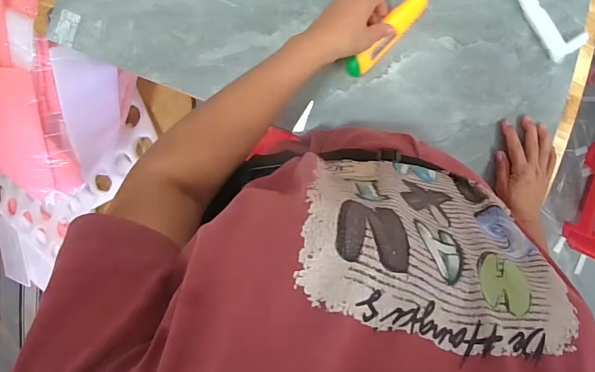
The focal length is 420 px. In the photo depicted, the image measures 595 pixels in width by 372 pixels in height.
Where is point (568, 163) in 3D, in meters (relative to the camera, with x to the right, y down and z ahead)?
(0.946, -0.041, 1.241)

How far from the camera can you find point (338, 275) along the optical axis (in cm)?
19.0

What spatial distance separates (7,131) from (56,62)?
301mm

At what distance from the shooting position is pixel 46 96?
0.897m

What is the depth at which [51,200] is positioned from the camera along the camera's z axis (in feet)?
3.648

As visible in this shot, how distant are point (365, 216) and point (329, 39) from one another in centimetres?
23.7

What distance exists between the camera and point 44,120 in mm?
940

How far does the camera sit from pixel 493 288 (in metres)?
0.218

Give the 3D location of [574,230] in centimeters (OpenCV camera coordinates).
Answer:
(92.0, 19.4, 117.6)

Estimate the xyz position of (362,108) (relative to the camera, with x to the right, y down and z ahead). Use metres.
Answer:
(0.086, -0.101, 0.536)

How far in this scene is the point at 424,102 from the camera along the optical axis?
0.520 m

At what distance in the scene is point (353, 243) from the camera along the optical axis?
0.201 metres

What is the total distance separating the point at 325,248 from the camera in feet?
0.649

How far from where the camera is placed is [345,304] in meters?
0.180
